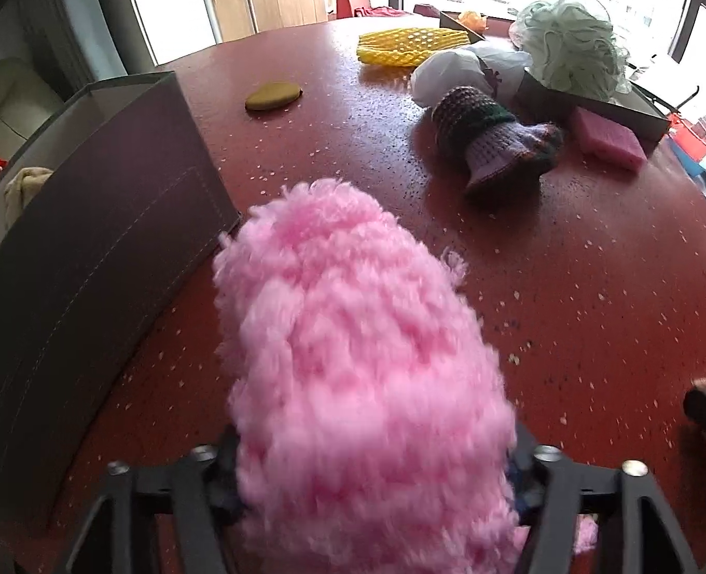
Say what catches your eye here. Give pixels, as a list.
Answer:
- grey box (87, 273)

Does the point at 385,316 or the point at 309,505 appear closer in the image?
the point at 309,505

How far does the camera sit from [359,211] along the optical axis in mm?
100

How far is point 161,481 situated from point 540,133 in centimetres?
23.5

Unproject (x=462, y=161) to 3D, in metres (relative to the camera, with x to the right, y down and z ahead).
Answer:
(0.063, -0.074, 0.169)

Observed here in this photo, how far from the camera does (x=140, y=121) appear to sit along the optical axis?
94 mm

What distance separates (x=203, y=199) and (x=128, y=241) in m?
0.045

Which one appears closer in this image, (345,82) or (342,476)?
(342,476)

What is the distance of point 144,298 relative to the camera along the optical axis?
0.138 m

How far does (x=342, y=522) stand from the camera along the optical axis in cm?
5.7

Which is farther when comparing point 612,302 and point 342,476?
point 612,302

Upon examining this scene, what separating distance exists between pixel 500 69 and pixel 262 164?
200 millimetres

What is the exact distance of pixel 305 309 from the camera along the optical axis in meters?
0.081

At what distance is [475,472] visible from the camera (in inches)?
2.46

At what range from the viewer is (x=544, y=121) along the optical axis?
0.724 feet

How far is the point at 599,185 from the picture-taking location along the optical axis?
183mm

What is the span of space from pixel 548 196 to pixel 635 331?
103 mm

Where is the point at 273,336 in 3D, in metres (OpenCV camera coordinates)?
(-0.020, 0.012, 0.078)
